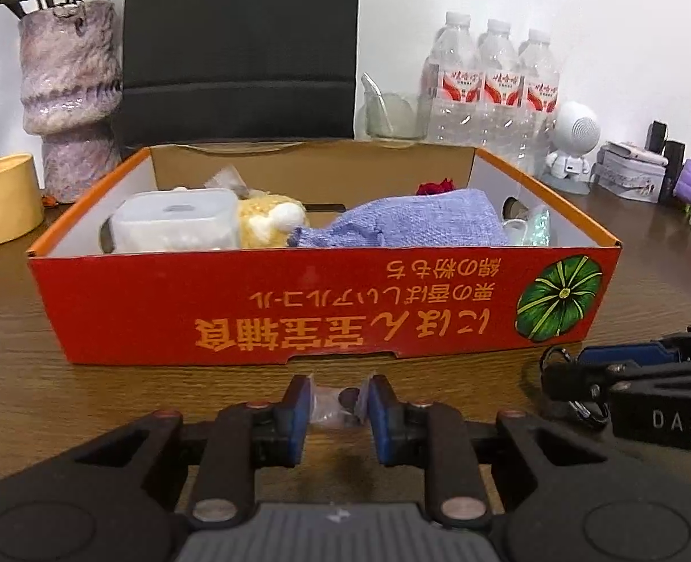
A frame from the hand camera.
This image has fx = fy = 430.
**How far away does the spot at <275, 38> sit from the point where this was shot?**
The depth of the spot at <275, 38> is 38.7 cm.

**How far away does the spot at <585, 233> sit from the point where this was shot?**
The depth of the spot at <585, 233> is 25.0 cm.

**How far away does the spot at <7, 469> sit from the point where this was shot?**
The depth of the spot at <7, 469> is 14.2 cm.

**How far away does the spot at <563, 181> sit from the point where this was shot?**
The depth of the spot at <563, 181> is 57.5 cm.

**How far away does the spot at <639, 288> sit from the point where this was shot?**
The depth of the spot at <639, 288> is 32.2 cm.

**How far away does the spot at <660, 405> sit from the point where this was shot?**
The depth of the spot at <660, 405> is 11.3 cm.

